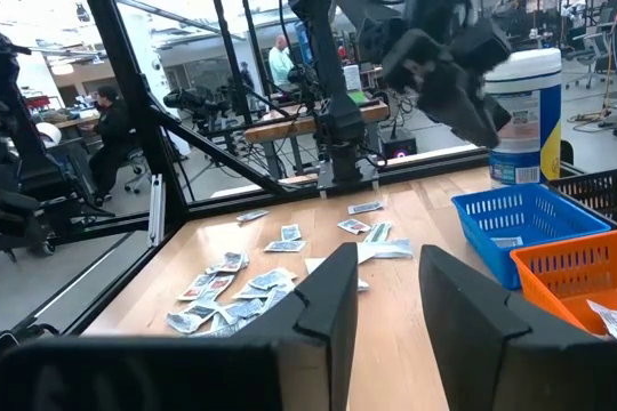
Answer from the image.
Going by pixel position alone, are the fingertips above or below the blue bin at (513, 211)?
Below

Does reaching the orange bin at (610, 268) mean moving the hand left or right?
Right

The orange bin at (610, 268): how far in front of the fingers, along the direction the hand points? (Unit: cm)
21.6 cm

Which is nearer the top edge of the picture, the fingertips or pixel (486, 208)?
Pixel (486, 208)

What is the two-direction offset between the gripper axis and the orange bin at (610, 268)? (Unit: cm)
Right by 23.5 cm, down by 12.5 cm

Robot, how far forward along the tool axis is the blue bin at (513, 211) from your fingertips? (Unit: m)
0.367 m

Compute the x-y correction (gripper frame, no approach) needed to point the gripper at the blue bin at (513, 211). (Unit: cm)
Right by 20.0 cm, down by 12.5 cm

